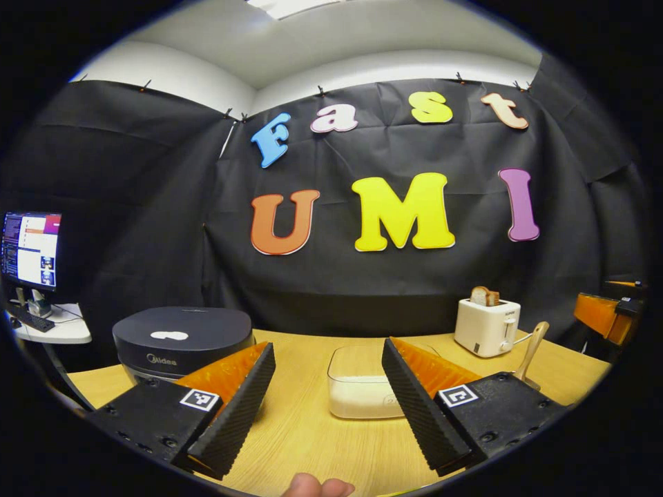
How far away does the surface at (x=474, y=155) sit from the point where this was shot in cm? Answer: The camera is 56.7 cm from the surface at (x=474, y=155).
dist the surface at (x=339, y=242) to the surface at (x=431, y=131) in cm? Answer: My estimate is 57.8 cm.
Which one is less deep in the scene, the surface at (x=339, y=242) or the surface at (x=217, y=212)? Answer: The surface at (x=339, y=242) is closest.
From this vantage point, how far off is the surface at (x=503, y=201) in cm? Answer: 52.8 cm from the camera.
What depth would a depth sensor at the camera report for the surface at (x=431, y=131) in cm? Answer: Looks like 62.7 cm.
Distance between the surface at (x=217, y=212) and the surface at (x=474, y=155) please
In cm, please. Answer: Close to 109.1 cm.
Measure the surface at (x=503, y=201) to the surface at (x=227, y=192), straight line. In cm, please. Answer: roughly 113.0 cm
